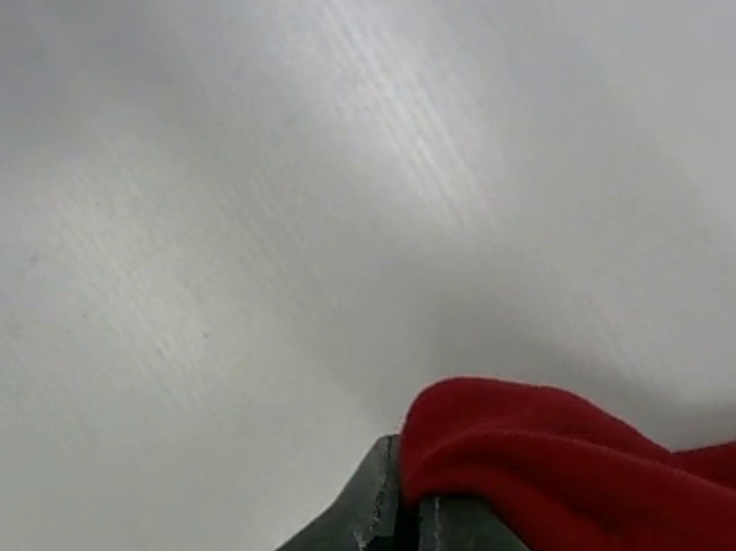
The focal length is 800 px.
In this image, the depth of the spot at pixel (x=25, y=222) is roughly 0.340 metres.
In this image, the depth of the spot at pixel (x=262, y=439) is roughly 0.325 metres.
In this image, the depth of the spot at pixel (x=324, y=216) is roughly 0.322 metres.
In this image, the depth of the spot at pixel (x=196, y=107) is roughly 0.331 metres.
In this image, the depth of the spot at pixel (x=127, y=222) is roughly 0.334 metres.
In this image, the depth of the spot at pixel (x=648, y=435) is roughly 0.301 metres.
